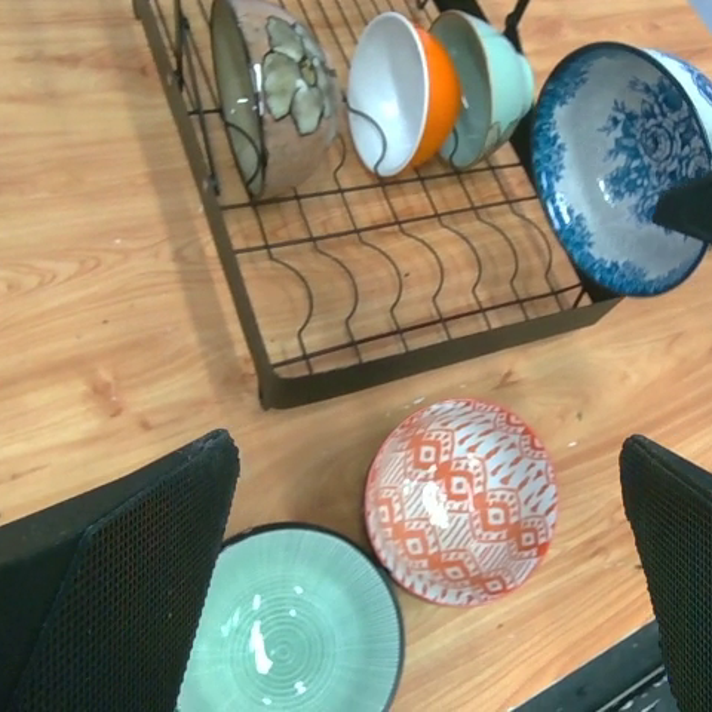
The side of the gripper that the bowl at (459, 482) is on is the right.
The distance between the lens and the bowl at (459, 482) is 41 cm.
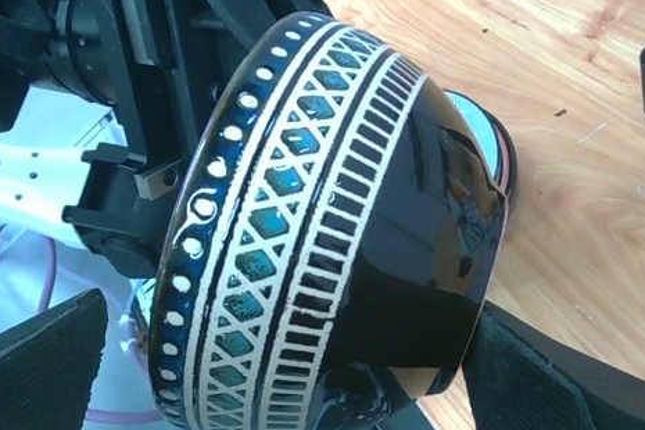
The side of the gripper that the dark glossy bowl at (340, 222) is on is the right.
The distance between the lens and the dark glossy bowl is 11 cm.
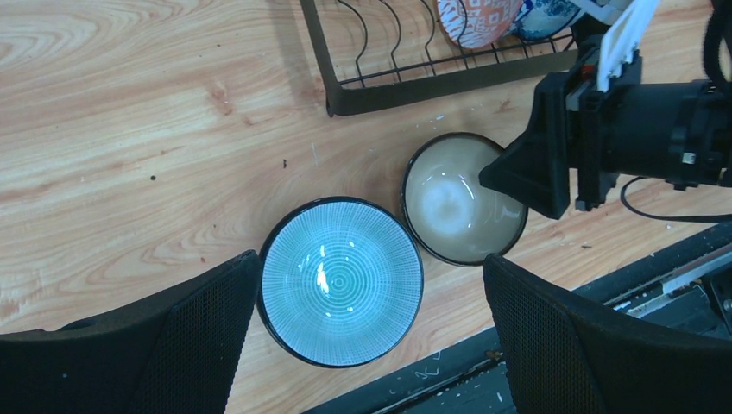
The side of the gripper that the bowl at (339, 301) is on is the left.
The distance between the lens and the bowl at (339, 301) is 28 cm.
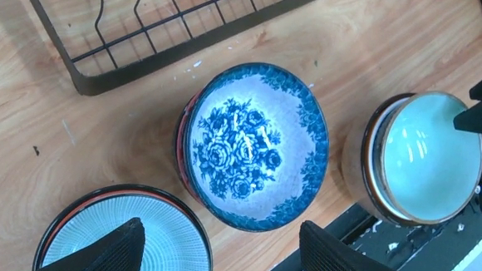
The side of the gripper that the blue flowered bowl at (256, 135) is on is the right.
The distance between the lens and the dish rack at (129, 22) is 32 cm.
